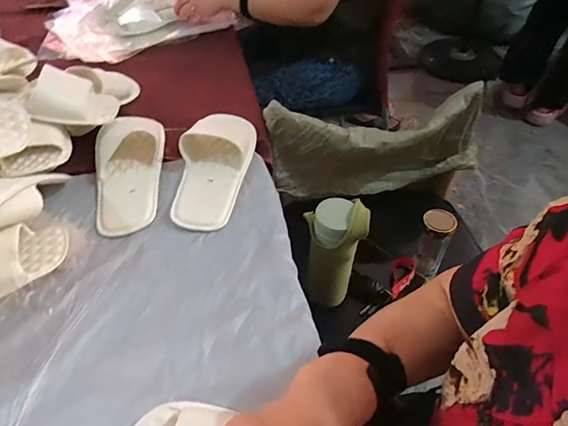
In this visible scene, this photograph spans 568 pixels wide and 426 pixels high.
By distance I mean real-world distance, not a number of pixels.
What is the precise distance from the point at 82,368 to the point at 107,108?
0.442 metres

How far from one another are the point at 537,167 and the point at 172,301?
63.14 inches

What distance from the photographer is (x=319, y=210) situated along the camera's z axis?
61.8 centimetres

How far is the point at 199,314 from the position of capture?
1.573 ft

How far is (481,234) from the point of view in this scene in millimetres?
1410

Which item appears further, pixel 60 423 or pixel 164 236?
pixel 164 236

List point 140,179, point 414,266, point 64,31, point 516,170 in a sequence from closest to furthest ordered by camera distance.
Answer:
point 140,179, point 414,266, point 64,31, point 516,170

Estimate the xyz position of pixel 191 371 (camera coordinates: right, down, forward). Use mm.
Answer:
(-100, 172, 431)

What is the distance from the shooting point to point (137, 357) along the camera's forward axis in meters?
0.434

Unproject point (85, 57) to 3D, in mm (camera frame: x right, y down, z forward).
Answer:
(-479, -376, 962)

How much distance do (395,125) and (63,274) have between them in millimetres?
1474

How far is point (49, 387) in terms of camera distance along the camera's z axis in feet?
1.349

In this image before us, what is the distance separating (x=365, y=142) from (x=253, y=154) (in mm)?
213

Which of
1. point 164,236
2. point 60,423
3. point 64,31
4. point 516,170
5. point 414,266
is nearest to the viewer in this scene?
point 60,423

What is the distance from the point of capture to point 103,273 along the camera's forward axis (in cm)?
51.5

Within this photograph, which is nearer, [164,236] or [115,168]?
[164,236]

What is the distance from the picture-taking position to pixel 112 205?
0.595 meters

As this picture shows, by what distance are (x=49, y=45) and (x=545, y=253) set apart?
3.802 feet

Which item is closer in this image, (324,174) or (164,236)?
(164,236)

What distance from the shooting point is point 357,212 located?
2.024ft

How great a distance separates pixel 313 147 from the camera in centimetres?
75.6

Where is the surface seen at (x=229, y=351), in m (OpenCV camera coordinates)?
(-0.061, 0.155, 0.447)

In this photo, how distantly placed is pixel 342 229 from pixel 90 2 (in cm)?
95.4
